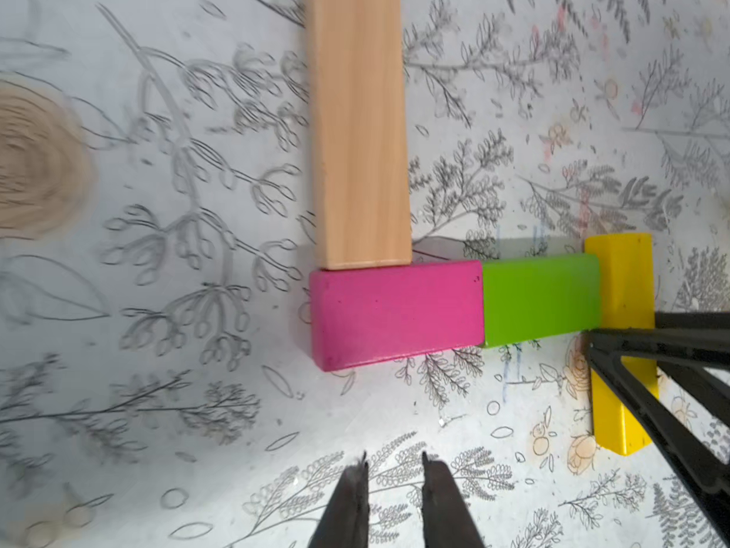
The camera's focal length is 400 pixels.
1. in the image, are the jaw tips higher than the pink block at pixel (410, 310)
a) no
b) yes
a
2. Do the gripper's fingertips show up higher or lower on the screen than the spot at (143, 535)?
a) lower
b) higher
b
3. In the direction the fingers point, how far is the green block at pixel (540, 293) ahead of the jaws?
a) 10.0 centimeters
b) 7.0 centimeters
b
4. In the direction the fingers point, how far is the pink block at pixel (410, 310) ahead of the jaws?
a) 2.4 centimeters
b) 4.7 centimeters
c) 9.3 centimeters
b
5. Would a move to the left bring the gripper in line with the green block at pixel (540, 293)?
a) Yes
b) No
b
